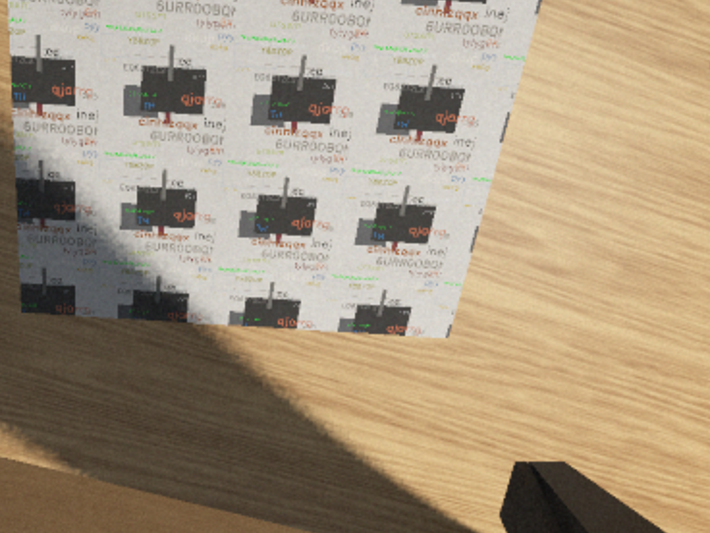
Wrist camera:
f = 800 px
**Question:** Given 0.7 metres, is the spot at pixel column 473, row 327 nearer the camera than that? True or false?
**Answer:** True

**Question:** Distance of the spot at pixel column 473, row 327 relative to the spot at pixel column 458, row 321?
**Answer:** Approximately 0.009 metres.

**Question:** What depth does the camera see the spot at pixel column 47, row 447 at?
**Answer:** The spot at pixel column 47, row 447 sits about 0.404 metres away.

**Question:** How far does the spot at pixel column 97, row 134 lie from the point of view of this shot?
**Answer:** 0.325 metres, roughly.

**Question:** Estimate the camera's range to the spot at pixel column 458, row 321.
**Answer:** It's roughly 0.406 metres from the lens.

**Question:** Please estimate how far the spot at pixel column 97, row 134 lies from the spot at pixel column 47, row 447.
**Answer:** Just about 0.181 metres.

